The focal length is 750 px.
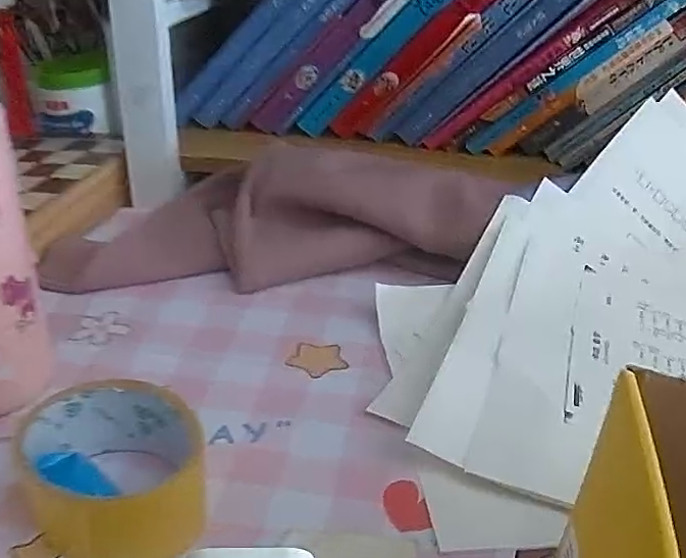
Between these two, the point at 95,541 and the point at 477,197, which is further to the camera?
the point at 477,197

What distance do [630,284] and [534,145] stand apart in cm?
19.9

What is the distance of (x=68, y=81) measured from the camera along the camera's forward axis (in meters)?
0.674

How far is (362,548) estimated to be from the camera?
0.273m

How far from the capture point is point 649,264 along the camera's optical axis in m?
0.510

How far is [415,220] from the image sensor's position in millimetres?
525

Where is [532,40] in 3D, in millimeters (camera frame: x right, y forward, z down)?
(159, 603, -202)

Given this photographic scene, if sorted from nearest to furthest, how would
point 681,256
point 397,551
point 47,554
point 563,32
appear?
point 397,551 < point 47,554 < point 681,256 < point 563,32

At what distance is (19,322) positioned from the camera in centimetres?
38.3

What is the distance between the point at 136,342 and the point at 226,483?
140 millimetres

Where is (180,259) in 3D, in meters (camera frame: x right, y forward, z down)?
(-0.114, 0.533, -0.015)

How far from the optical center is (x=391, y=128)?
0.662 meters

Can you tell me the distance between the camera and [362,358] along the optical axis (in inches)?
17.88

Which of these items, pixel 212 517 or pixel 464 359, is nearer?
pixel 212 517

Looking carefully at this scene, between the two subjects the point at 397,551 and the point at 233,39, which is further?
the point at 233,39

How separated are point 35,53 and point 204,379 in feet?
1.740

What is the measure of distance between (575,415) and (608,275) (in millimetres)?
140

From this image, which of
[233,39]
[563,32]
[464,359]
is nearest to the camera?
[464,359]

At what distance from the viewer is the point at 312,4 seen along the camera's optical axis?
624mm

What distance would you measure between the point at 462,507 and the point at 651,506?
0.532 feet

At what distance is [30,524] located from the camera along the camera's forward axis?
32.2 centimetres

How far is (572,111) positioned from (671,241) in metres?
0.161

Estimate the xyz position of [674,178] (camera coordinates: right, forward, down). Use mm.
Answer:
(247, 531, -84)
